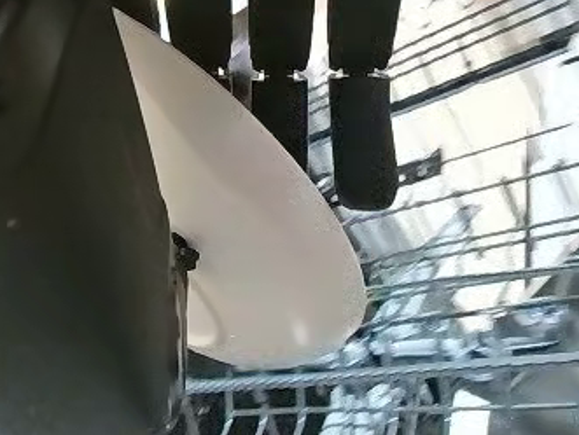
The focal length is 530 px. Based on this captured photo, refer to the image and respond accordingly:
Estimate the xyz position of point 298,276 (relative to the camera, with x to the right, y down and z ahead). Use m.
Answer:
(0.002, 0.015, 0.138)

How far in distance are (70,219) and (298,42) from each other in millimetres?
100

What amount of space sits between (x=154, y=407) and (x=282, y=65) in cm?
9.7

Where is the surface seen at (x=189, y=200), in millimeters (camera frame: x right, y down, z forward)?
(-22, -4, 115)

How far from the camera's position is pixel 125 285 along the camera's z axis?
0.218 ft

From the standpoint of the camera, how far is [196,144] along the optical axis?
0.343 feet

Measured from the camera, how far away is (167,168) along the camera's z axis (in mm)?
107

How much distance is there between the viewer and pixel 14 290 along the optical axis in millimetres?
58

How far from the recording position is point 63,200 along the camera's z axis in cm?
5.4

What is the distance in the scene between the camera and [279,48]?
141 mm

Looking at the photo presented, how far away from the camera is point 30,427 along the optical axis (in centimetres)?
7.6

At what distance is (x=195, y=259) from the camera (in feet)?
0.429

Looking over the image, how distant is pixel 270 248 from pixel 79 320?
70mm

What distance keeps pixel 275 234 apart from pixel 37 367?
0.068m

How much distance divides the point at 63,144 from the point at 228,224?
0.073 meters

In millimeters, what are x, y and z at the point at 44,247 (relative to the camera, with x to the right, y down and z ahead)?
(-27, 3, 56)

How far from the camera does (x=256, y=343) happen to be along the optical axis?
0.153 m
